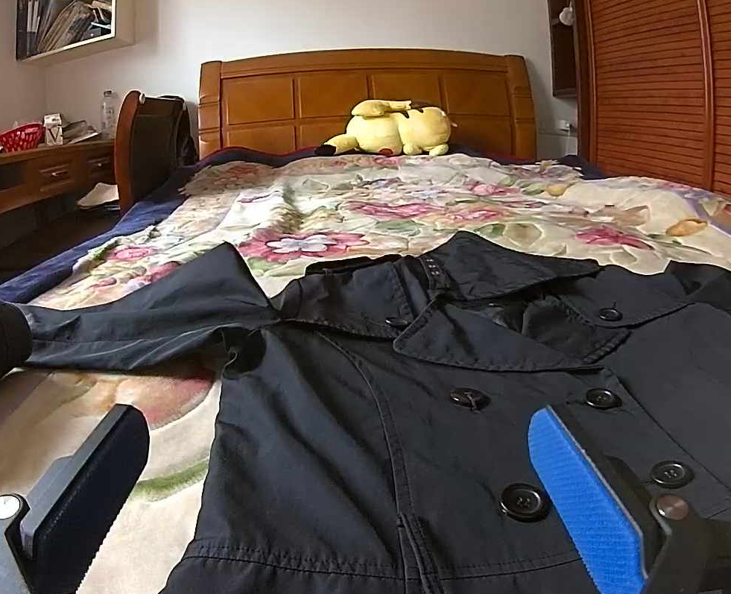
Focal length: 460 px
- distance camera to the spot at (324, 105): 1706 mm.
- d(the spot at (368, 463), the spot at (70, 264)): 621 mm.
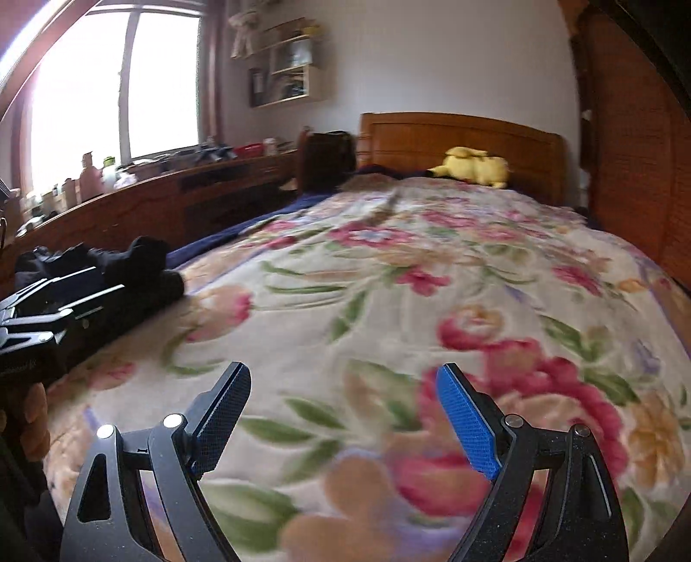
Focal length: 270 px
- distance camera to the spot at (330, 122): 1852 mm.
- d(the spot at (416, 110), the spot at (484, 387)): 1905 mm.
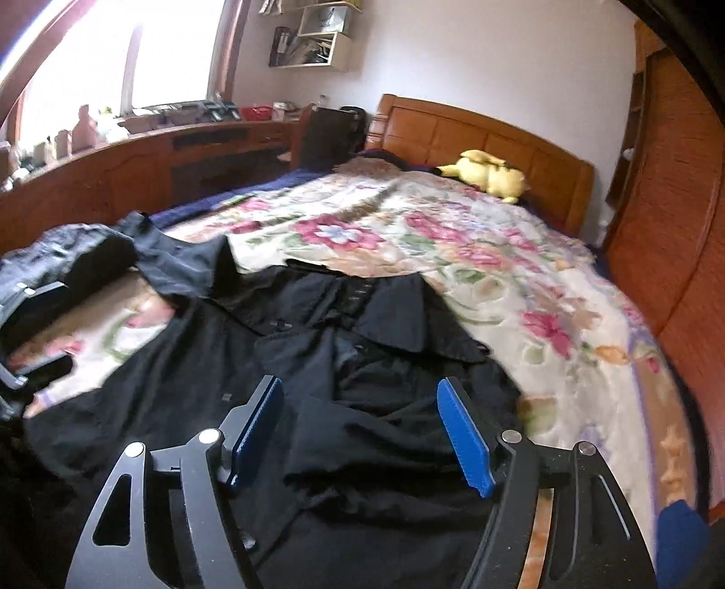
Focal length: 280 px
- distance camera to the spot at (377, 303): 426 mm.
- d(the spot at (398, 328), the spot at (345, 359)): 89 mm.
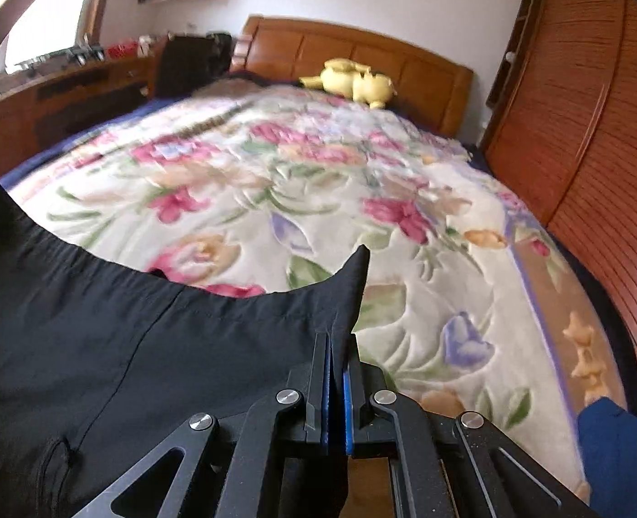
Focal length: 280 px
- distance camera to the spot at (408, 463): 50 mm.
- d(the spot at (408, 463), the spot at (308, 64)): 1755 mm.
